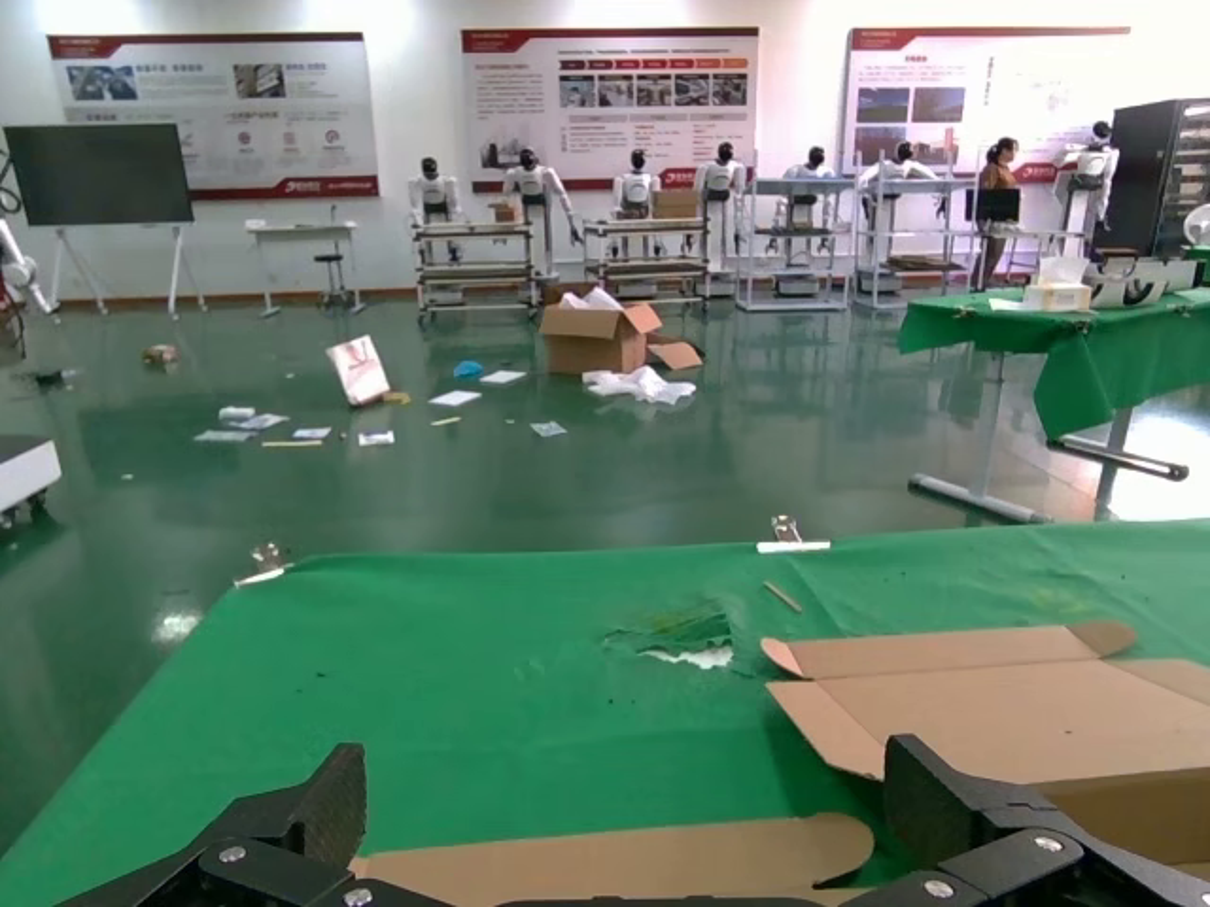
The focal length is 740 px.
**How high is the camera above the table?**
13.7 in

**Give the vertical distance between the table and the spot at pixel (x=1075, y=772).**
2.0 in

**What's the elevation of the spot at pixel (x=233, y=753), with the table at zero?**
0.0 in

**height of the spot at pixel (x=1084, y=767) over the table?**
2.0 in

